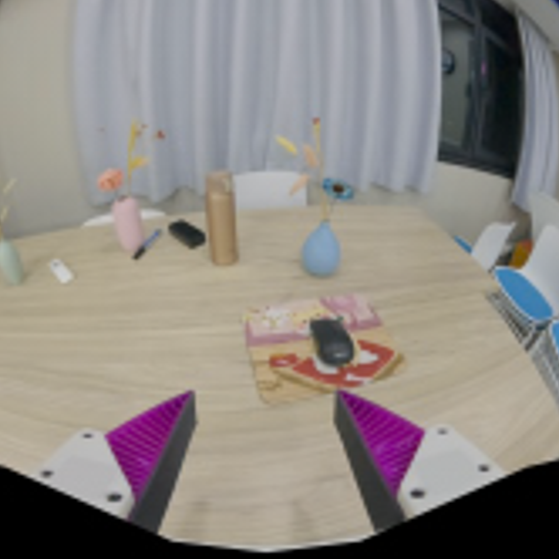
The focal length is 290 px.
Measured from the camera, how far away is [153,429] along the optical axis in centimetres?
11.1

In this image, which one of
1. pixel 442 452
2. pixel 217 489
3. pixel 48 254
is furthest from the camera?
pixel 48 254

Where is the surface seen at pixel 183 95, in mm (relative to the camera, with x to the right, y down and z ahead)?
(-380, -750, 982)

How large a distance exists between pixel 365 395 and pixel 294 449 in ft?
0.47

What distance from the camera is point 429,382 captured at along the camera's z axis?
0.44 meters

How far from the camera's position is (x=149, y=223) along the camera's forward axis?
842 mm

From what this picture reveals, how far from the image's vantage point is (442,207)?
1.61m

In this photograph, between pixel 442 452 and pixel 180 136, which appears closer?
pixel 442 452

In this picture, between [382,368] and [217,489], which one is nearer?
[217,489]

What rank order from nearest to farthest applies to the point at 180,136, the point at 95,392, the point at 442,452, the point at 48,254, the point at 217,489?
the point at 442,452, the point at 217,489, the point at 95,392, the point at 48,254, the point at 180,136

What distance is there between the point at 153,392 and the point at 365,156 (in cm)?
124.1

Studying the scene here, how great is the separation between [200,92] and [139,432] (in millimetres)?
1142

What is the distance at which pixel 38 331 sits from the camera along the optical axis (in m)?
0.46

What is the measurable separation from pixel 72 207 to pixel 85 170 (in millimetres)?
248

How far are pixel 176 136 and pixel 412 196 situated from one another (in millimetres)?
1280

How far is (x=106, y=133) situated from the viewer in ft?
3.17

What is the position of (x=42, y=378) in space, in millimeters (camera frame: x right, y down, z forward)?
(-425, 178, 374)

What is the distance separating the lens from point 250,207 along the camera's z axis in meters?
1.27

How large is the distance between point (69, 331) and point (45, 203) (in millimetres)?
1052

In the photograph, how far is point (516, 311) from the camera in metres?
1.04

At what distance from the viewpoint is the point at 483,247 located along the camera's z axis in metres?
1.16

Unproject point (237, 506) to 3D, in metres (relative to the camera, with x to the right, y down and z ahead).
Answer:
(-0.048, 0.277, 0.276)
